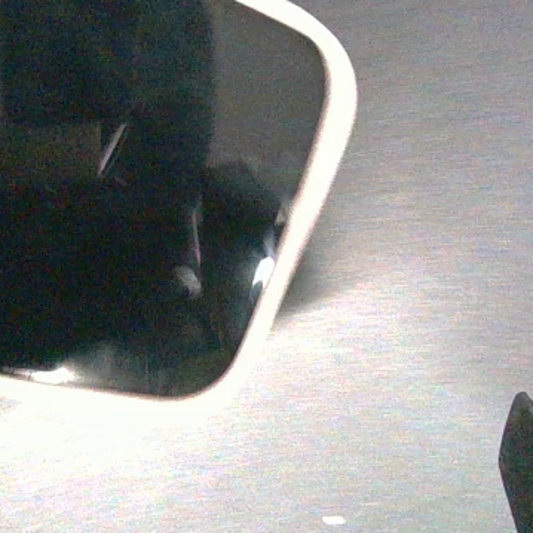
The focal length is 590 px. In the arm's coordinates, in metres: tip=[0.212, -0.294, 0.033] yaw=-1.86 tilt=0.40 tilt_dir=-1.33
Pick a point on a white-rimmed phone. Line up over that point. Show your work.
White-rimmed phone: at (52, 152)
Going straight down, the gripper lands at: (196, 367)
Offset right in the picture ≈ -0.025 m
Offset up in the picture ≈ 0.045 m
Picture right, in the arm's axes = (cos(yaw), sin(yaw)) = (cos(-1.86), sin(-1.86)) = (-0.285, -0.958)
Picture up, in the arm's axes = (-sin(yaw), cos(yaw)) = (0.958, -0.285)
Move = offset right · picture right + offset up · picture up = -0.025 · (-0.285, -0.958) + 0.045 · (0.958, -0.285) = (0.050, 0.011) m
New position = tip + move = (0.212, -0.294) + (0.050, 0.011) = (0.262, -0.283) m
Distance to move = √(0.050² + 0.011²) = 0.051 m
Already lined up (within 0.02 m)? 0.051 ≥ 0.02, so no
